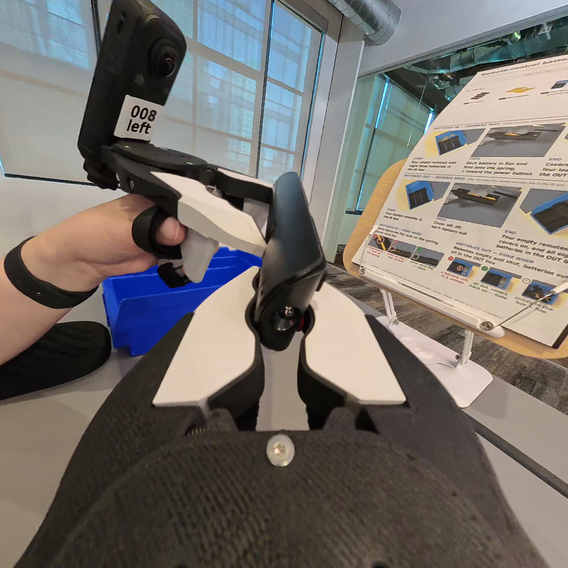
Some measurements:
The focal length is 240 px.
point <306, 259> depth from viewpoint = 8.1 cm.
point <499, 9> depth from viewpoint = 190.1 cm.
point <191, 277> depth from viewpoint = 16.8 cm.
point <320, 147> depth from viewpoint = 336.1 cm.
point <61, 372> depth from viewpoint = 29.5 cm.
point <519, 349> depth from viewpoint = 28.1 cm.
